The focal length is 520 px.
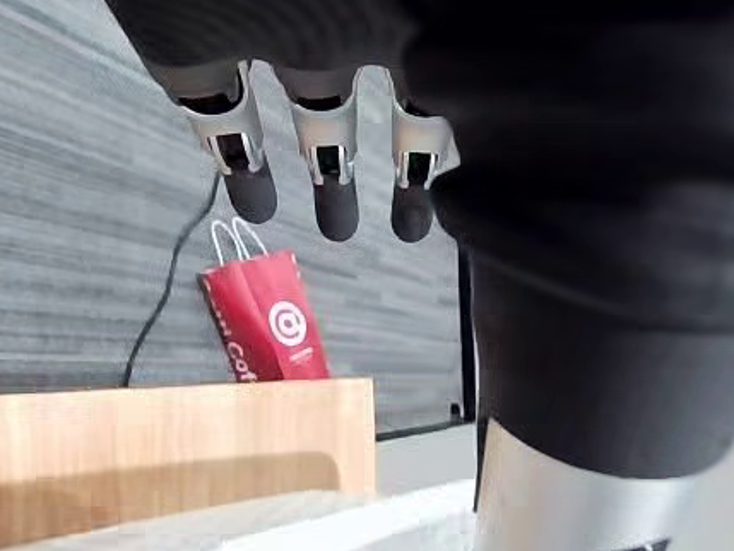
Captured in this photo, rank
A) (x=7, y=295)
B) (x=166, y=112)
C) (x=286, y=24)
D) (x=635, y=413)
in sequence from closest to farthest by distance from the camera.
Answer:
(x=635, y=413) → (x=286, y=24) → (x=7, y=295) → (x=166, y=112)

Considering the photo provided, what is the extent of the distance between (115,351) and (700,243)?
85.8 cm

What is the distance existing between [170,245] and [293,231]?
0.257m

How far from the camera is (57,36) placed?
0.789 meters

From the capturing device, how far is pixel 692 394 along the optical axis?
0.173 ft

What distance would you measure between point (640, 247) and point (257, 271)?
0.901 m

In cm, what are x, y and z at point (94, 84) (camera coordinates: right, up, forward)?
(-38.6, 27.2, 81.9)

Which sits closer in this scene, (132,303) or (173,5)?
(173,5)

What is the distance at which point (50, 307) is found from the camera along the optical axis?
0.744 m

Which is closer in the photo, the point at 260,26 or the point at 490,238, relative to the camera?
the point at 490,238

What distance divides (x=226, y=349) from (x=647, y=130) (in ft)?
3.070

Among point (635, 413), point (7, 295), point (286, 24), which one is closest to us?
point (635, 413)

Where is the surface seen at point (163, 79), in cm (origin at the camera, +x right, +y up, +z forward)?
(-4.0, 3.9, 11.1)

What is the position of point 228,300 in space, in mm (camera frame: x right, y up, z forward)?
(-235, -44, 926)

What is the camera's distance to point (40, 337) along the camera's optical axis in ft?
2.401

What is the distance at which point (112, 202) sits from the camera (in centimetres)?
81.7

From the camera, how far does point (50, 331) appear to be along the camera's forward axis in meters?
0.741

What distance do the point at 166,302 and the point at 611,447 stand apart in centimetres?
87.0

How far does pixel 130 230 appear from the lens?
834 millimetres

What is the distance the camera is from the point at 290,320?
0.959 metres

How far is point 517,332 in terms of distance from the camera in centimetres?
6.0

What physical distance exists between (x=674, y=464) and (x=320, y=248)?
1.075 metres

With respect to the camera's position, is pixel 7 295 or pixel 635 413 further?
pixel 7 295
